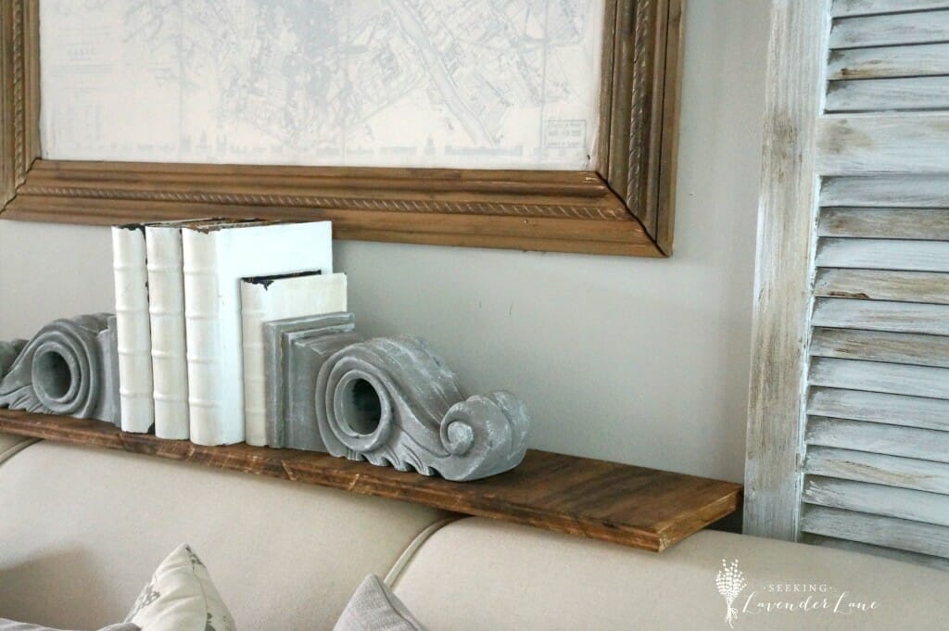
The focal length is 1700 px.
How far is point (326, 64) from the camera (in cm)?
195.2
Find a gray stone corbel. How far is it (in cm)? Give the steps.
Position in the image: (384, 403)
Edge pixels: (268, 363), (525, 448)
Size in pixels = √((525 - 268)² + (448 - 363)²) = 271 px
True size ≈ 28.0 cm
Depth = focal length · true size / size in pixels = 1700 · 28.0 / 271 = 175.6 cm
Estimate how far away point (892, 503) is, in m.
1.594
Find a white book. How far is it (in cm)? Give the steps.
Position in the image: (223, 309)
Edge pixels: (191, 439), (263, 223)
Size in pixels = √((263 - 191)² + (439 - 223)²) = 228 px
True size ≈ 24.4 cm
Depth = focal length · true size / size in pixels = 1700 · 24.4 / 228 = 181.9 cm
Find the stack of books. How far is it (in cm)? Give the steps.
Position in the image: (210, 319)
Edge pixels: (134, 431), (275, 222)
Size in pixels = √((275 - 134)² + (431 - 222)²) = 252 px
True size ≈ 27.2 cm
Depth = focal length · true size / size in pixels = 1700 · 27.2 / 252 = 183.5 cm
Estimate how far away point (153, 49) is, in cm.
210.2
